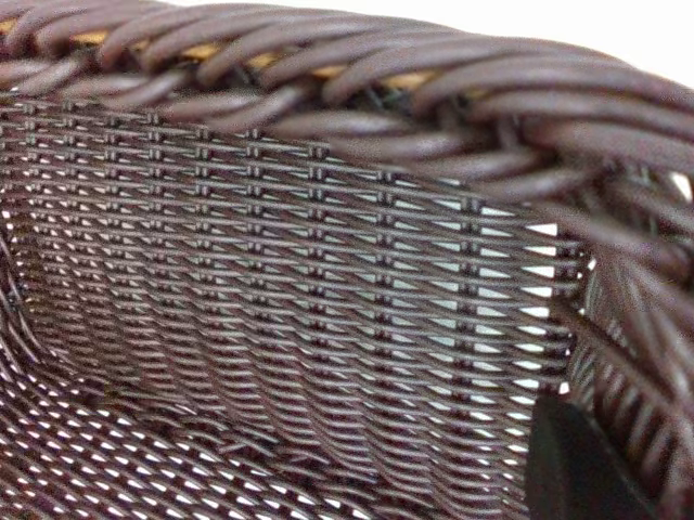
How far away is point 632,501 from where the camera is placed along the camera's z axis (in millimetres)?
92

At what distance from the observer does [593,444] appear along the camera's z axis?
105 mm

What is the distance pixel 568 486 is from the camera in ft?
0.307

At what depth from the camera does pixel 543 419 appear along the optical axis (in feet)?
0.379

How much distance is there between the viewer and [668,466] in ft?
0.364
